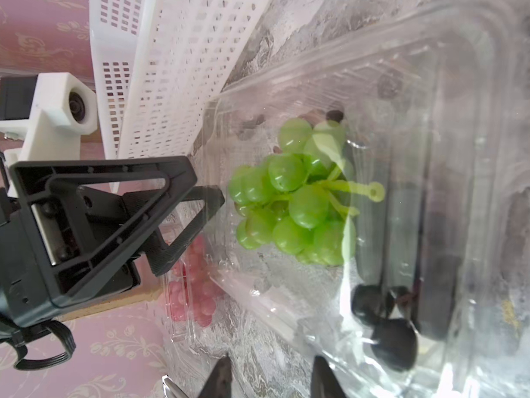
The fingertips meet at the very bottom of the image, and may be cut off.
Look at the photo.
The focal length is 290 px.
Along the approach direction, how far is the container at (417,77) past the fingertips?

100 millimetres or so.

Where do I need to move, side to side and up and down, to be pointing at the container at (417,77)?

The move is 76 millimetres right and 77 millimetres up.

